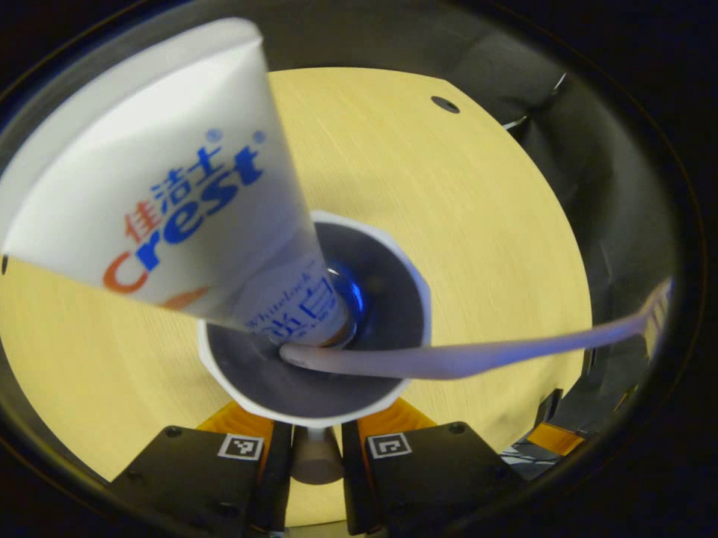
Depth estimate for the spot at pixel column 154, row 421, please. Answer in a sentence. From where the picture was taken, the spot at pixel column 154, row 421 is about 5.6 inches away.
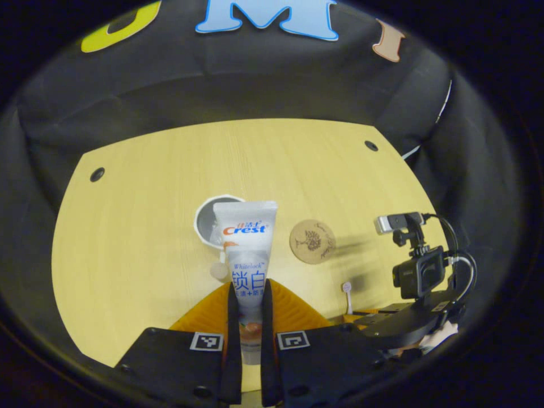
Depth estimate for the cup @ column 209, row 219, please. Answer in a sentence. From where the picture was taken, the cup @ column 209, row 219 is about 10.6 inches away.
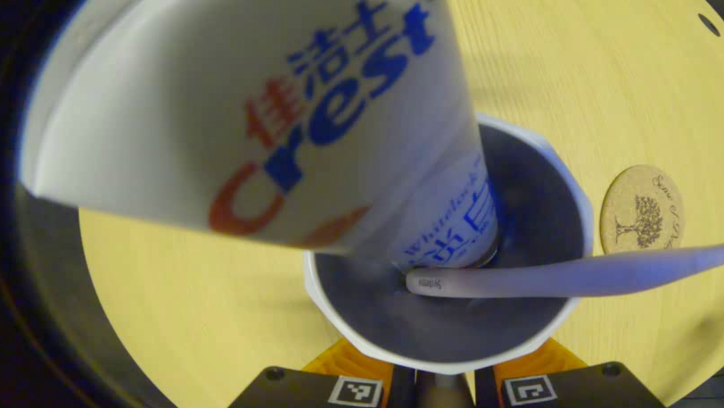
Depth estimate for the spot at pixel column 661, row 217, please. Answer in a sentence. From where the picture was taken, the spot at pixel column 661, row 217 is about 5.2 inches away.
